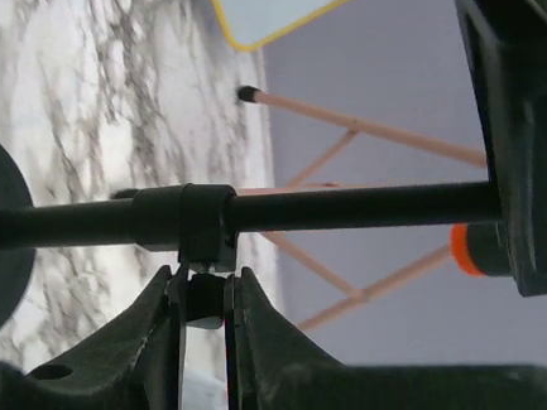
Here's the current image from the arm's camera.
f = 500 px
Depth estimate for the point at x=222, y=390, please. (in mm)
Approx. 481 mm

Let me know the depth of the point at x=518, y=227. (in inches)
Approx. 5 in

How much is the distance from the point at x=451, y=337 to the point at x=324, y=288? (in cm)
Approx. 17 cm

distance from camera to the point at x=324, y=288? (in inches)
Approx. 28 in

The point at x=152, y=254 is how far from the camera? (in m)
Approx. 0.38 m

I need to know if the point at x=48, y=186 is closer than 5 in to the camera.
No

